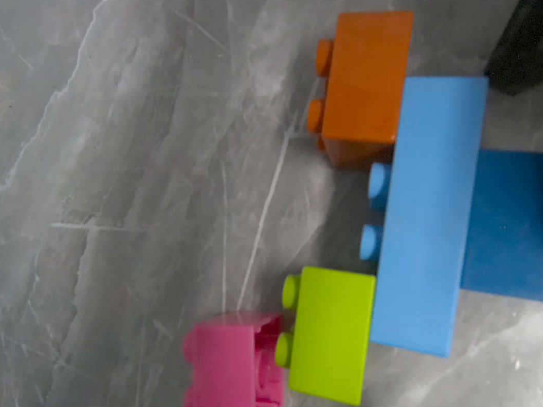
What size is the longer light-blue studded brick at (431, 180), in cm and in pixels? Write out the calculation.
Physical size ≈ 6.3 cm
Endpoints: (408, 348), (446, 77)
Size in pixels = sqrt((446 - 408)^2 + (348 - 77)^2) = 274 px
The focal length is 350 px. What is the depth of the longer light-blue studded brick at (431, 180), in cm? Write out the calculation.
Distance = focal length * physical size / size in pixels = 350 * 6.3 / 274 = 8.0 cm
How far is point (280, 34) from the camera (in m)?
0.130
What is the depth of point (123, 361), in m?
0.145
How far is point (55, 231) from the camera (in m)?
0.157
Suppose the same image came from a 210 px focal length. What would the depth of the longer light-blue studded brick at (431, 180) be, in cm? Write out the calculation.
Distance = focal length * physical size / size in pixels = 210 * 6.3 / 274 = 4.8 cm
